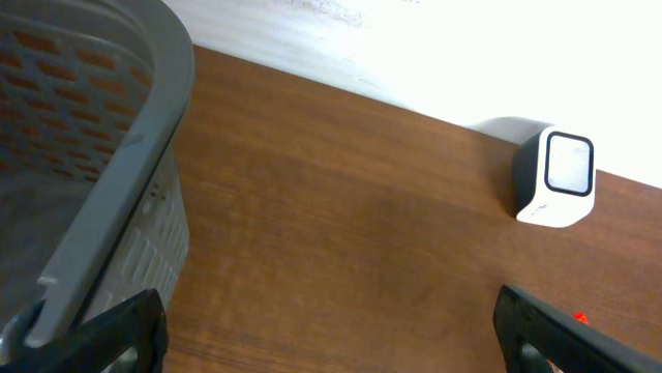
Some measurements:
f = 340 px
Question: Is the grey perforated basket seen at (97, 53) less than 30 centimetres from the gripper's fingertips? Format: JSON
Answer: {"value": true}

